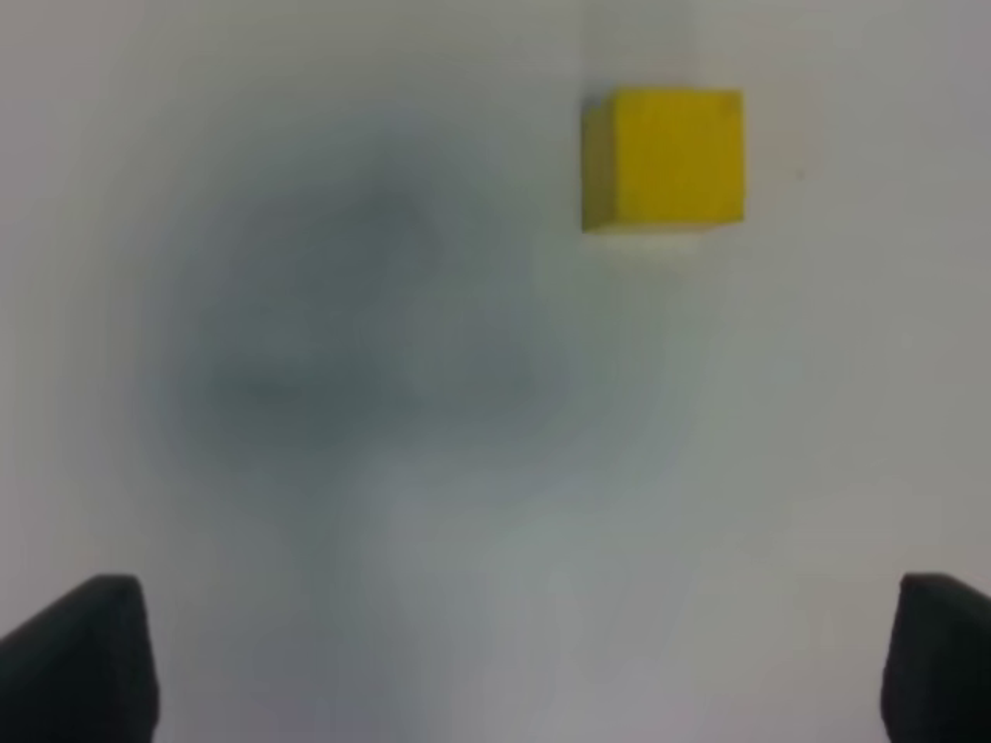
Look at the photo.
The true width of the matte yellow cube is 0.052 metres.
